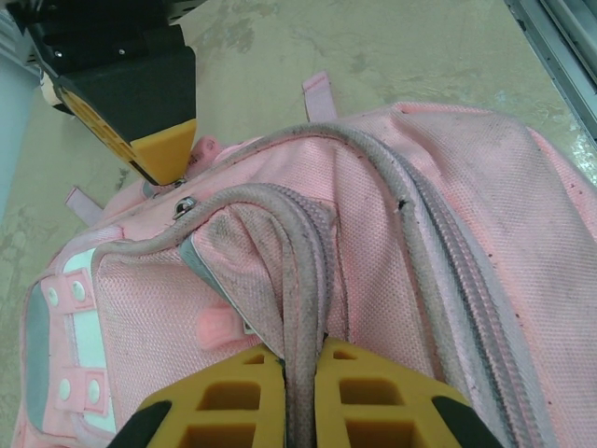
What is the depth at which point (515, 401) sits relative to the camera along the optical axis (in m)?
0.08

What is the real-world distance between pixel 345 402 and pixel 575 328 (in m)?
0.06

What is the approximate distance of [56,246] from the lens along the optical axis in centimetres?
46.4

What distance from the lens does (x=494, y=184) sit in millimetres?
100

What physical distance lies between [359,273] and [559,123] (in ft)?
0.74

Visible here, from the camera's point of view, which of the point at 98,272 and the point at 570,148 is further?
the point at 570,148

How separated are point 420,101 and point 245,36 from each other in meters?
0.24

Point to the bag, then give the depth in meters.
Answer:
(438,243), 0.087 meters

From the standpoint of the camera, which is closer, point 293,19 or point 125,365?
point 125,365

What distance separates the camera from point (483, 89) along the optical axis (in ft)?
0.89

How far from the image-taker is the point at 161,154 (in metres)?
0.18

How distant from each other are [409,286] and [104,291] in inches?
4.28

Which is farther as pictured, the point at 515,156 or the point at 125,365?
the point at 125,365

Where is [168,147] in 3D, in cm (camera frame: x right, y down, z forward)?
(-6.3, -3.7, 18.1)

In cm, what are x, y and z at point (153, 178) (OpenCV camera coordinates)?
(-7.5, -2.3, 19.1)

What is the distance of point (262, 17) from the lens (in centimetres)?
42.8

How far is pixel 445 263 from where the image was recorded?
3.34 inches

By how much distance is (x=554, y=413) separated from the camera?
8.3 centimetres
